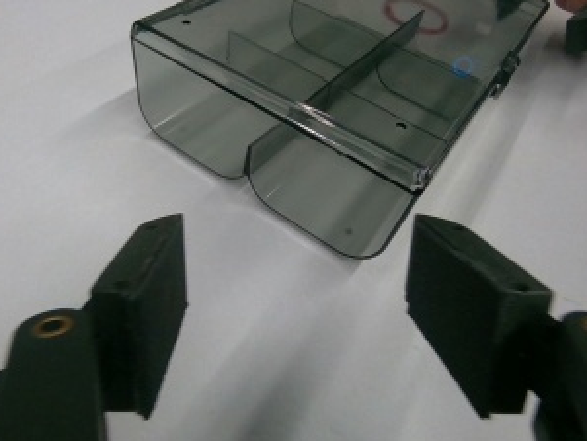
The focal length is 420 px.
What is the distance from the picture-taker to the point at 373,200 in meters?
0.142

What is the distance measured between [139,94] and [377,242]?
116 millimetres

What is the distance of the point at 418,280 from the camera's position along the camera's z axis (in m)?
0.097

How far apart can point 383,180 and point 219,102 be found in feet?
0.213

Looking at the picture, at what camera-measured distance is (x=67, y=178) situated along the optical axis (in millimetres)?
169

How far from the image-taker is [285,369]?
5.43 inches

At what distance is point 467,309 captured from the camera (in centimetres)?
8.0

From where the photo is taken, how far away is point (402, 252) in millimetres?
179

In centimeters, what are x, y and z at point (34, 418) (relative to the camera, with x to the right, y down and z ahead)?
(-3.0, 2.3, 4.6)

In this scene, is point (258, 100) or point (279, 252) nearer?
point (258, 100)

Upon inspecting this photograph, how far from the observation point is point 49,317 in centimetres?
6.4

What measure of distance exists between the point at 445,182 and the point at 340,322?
0.099 m

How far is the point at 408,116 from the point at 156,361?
0.202m

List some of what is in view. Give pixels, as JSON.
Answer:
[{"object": "box", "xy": [307, 92]}]

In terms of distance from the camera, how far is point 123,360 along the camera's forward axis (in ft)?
0.222

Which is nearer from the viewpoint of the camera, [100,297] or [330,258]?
[100,297]

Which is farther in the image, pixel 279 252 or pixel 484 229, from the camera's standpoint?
pixel 484 229

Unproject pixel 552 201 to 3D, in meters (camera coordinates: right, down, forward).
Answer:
(0.128, -0.009, 0.218)
